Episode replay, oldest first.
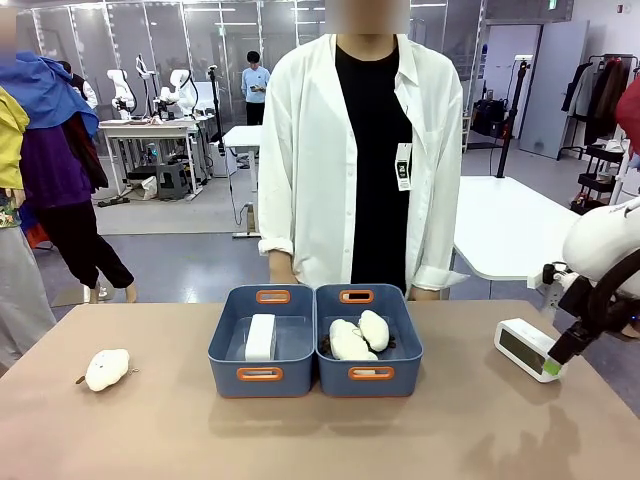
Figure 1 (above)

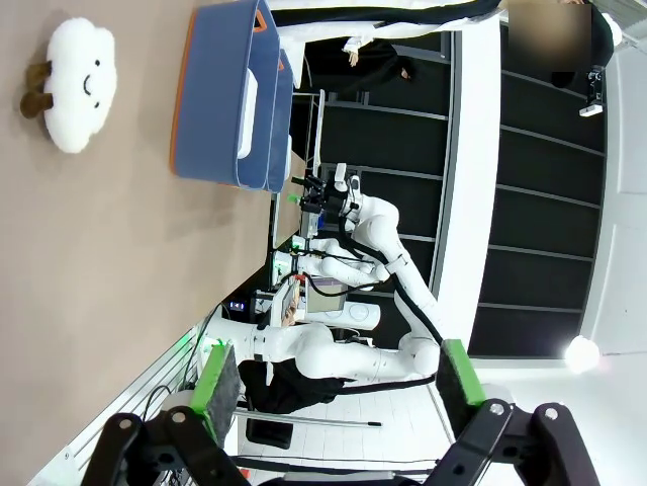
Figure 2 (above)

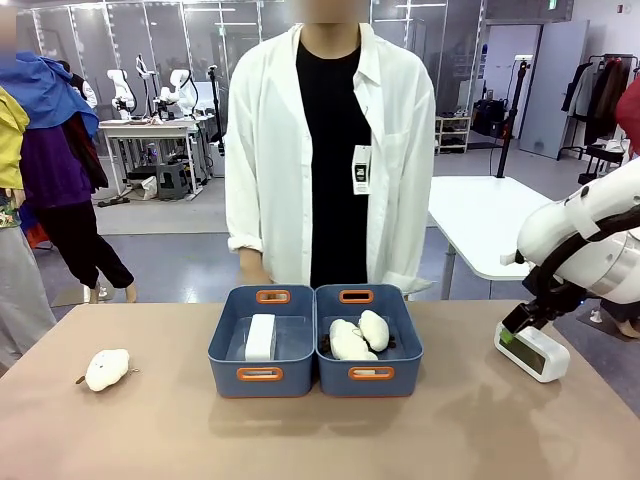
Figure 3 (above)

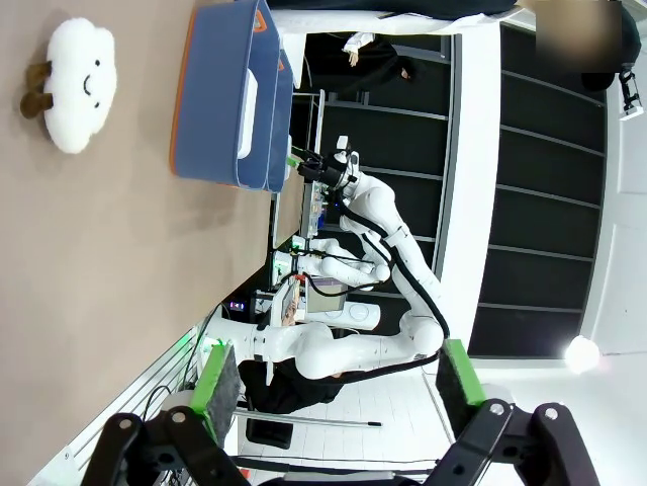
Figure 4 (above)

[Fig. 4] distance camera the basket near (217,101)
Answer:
424 mm
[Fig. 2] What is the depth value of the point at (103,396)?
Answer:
309 mm
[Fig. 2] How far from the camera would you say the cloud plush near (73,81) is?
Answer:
191 mm
